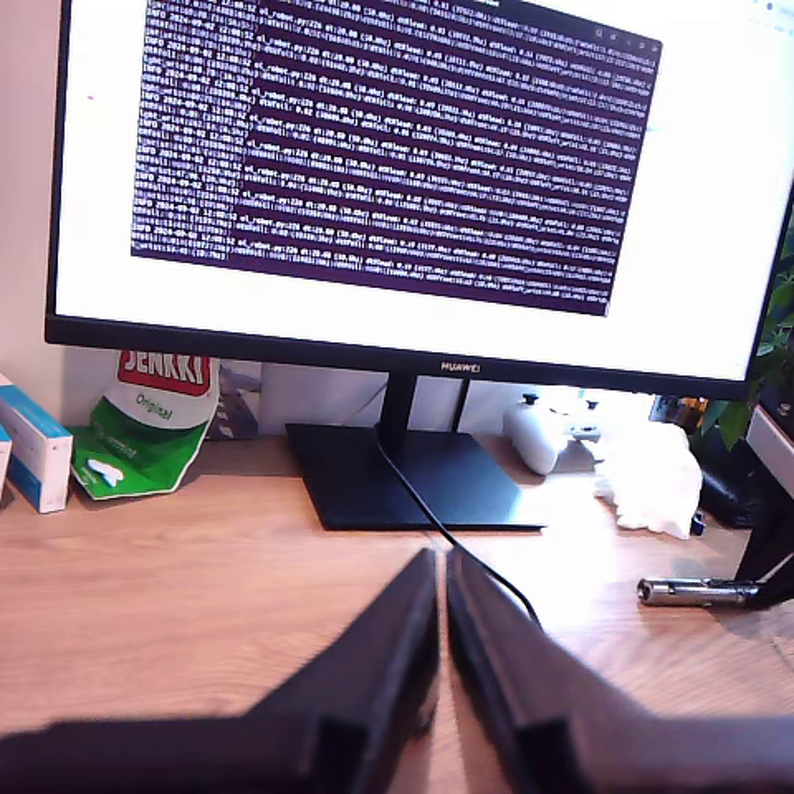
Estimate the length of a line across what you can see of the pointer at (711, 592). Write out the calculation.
Actual span ~ 8.6 cm
Endpoints: (637, 592), (756, 592)
Span in the image = 756 - 637 = 119 px
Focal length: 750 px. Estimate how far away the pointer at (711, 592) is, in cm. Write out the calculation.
Distance from the camera = focal length * actual span / span in the image = 750 * 8.6 / 119 = 54.2 cm
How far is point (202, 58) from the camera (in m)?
0.447
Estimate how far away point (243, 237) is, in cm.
48.3
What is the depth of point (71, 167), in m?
0.439
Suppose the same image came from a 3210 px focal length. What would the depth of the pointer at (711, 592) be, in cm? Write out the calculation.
Distance from the camera = focal length * actual span / span in the image = 3210 * 8.6 / 119 = 232.0 cm
